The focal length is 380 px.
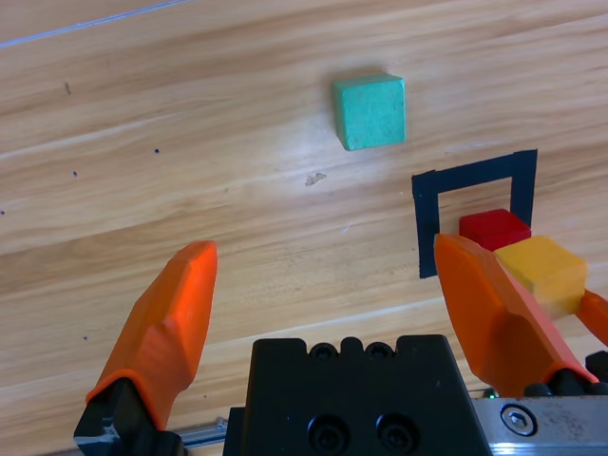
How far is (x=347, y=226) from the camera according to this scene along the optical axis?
1.048 ft

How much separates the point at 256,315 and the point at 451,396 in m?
0.30

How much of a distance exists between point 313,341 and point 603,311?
0.24 meters

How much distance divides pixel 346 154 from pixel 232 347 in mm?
221

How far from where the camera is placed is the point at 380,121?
9.40 inches

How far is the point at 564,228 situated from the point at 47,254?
0.45m

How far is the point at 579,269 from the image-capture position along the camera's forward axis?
0.756ft

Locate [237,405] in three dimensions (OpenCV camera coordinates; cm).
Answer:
(-7.3, 19.3, 41.2)

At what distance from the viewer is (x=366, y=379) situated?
0.07 meters

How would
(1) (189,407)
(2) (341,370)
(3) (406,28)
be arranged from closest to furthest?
(2) (341,370)
(3) (406,28)
(1) (189,407)

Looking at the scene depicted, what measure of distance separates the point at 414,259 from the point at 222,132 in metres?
0.20

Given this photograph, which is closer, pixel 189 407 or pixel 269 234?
pixel 269 234

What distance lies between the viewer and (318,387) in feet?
0.23

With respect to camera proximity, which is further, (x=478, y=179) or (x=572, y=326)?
(x=572, y=326)

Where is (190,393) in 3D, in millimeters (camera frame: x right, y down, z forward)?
(-121, 176, 400)

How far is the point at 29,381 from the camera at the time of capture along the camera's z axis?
37.9 cm

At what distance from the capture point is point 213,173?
11.47 inches

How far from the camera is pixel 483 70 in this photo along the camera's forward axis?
268mm

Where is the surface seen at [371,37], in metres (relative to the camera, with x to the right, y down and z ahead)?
(0.047, -0.132, 0.254)

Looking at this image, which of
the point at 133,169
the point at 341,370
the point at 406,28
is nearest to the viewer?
the point at 341,370

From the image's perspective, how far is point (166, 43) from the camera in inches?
9.78

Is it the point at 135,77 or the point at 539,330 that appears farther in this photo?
the point at 135,77

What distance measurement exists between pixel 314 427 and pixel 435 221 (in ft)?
0.93
